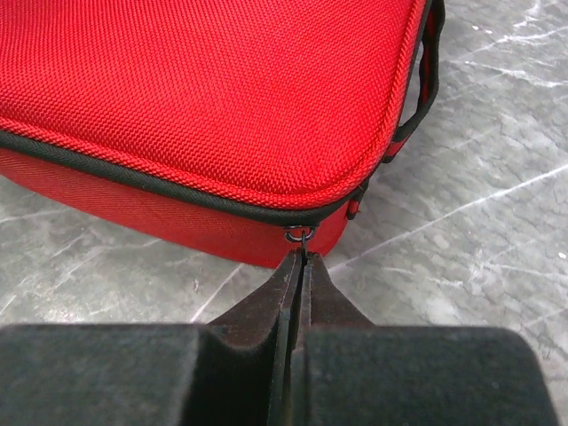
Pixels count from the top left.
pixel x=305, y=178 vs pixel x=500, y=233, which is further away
My answer is pixel x=500, y=233.
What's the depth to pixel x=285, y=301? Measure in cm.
The depth is 9.3 centimetres.
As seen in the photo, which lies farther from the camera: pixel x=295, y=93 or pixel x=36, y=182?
The more distant is pixel x=36, y=182.
